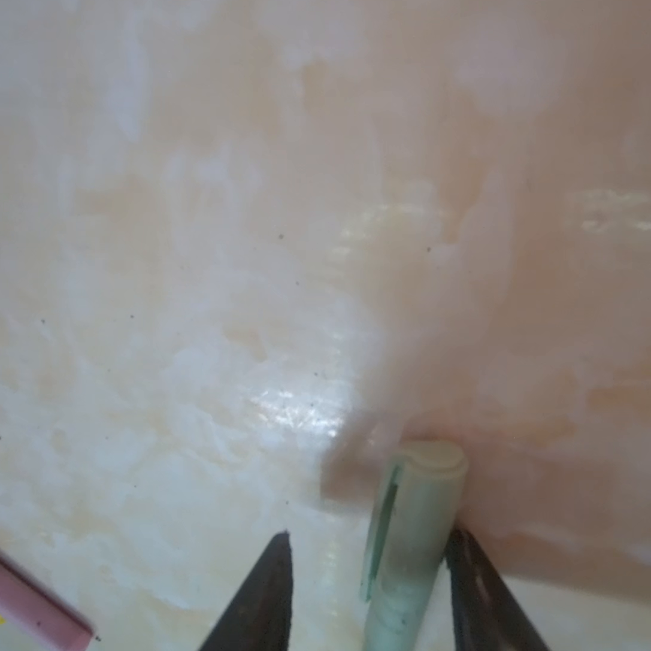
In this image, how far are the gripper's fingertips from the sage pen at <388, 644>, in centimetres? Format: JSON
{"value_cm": 2.8}
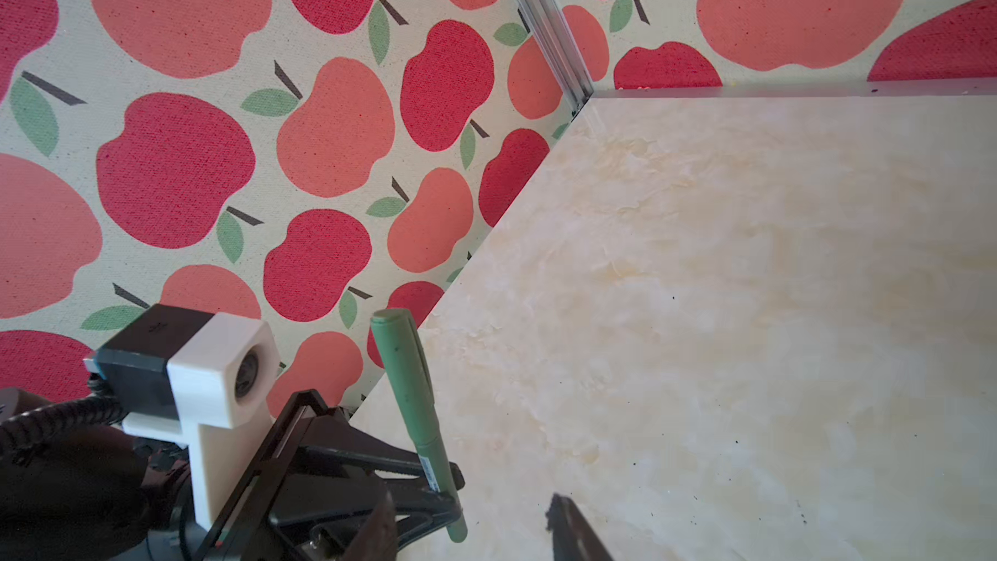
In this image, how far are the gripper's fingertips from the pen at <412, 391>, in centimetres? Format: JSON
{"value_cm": 5.1}
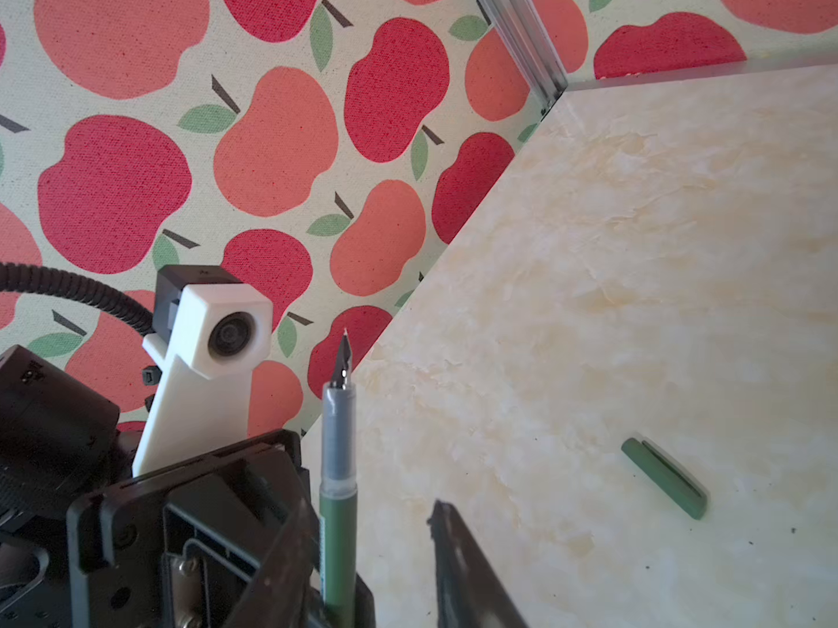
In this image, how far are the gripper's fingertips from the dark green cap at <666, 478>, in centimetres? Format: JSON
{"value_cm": 27.7}
